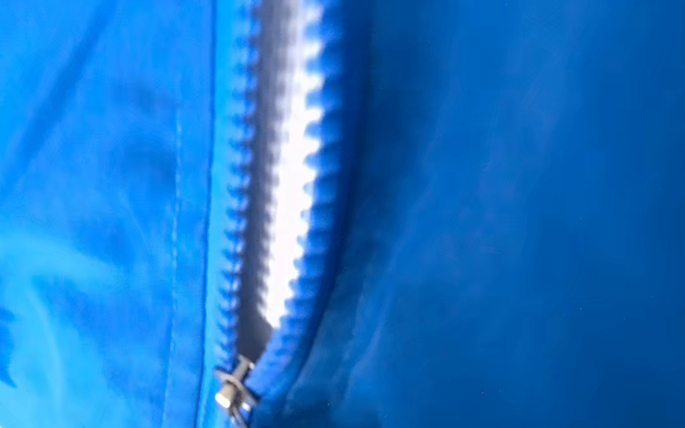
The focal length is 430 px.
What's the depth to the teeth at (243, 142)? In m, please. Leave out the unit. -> 0.064
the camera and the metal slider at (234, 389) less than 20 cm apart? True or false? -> True
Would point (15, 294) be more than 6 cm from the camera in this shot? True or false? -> True
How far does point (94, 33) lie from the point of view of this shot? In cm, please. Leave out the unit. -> 6.0
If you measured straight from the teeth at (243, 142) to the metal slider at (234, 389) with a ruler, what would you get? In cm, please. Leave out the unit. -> 4.4
